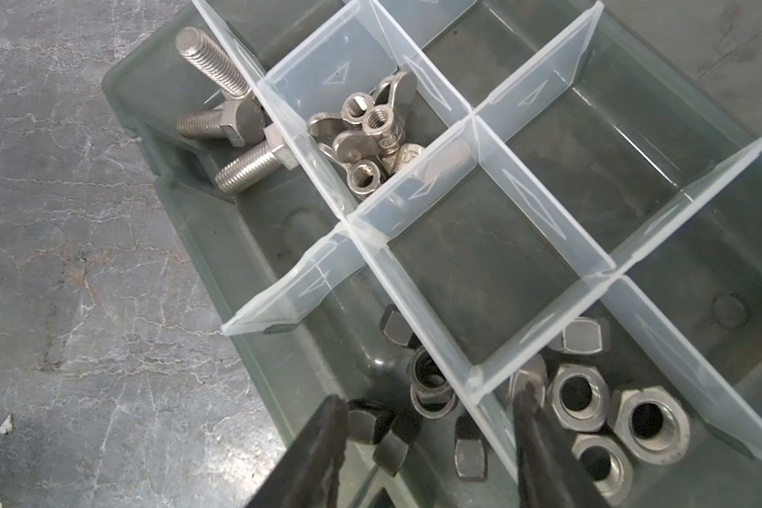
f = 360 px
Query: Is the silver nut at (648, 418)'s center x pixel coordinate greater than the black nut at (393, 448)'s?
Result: yes
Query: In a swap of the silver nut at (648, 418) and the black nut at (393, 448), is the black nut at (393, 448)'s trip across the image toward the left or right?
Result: right
